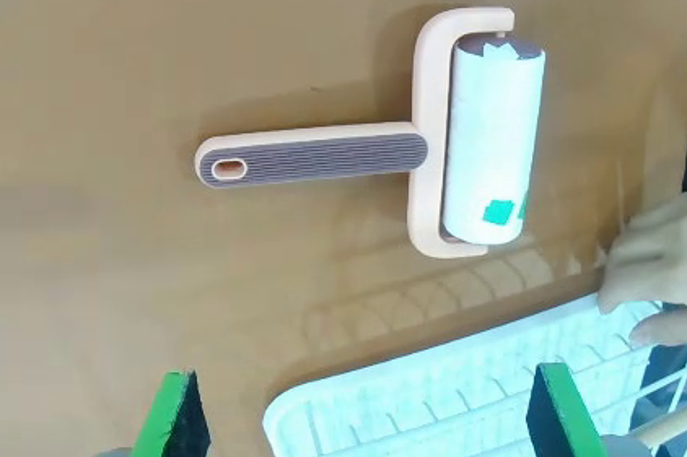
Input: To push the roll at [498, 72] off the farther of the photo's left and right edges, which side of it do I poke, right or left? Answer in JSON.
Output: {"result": "right"}
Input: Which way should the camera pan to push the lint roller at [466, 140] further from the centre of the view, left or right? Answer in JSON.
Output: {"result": "left"}
